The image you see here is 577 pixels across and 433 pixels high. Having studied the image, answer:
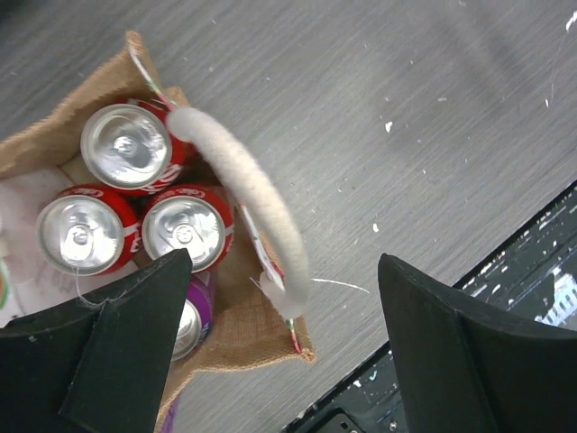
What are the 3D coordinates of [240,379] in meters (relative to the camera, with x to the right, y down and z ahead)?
(-0.053, 0.177, 0.386)

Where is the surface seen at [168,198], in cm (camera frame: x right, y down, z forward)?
(-8.0, -1.3, 23.4)

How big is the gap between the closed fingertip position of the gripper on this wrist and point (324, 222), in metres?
0.225

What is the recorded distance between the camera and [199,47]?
327mm

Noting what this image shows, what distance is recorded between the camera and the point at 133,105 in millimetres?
221

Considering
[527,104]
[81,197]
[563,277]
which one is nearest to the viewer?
[81,197]

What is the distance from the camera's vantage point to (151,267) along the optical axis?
0.393 feet

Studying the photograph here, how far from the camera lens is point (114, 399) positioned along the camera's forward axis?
86 millimetres

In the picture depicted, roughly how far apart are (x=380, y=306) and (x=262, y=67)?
0.921 feet

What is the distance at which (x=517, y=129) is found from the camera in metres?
0.384

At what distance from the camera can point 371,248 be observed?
38.3 centimetres

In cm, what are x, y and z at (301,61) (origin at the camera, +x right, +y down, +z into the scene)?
(1.3, -15.2, 34.2)

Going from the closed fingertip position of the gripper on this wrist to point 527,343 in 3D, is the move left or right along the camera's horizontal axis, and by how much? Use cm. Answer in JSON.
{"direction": "right", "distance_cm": 4.2}

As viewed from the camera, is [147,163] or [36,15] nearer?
[147,163]

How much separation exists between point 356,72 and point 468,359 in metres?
0.327

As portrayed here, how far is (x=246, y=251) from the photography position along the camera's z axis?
362 mm

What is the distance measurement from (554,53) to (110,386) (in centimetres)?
49.0

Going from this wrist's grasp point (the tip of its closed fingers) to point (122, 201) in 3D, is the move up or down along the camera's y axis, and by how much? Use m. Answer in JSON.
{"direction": "up", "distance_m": 0.028}

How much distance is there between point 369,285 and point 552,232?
230 mm

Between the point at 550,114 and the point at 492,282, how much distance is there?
19.9 cm

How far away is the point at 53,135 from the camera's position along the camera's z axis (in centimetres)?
22.8

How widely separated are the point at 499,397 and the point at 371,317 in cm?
34.2

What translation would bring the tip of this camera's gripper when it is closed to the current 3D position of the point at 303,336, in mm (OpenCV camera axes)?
(12, 61, 84)

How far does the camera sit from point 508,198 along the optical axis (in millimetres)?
396

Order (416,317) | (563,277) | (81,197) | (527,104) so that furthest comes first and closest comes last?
1. (563,277)
2. (527,104)
3. (81,197)
4. (416,317)

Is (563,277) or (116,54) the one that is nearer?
(116,54)
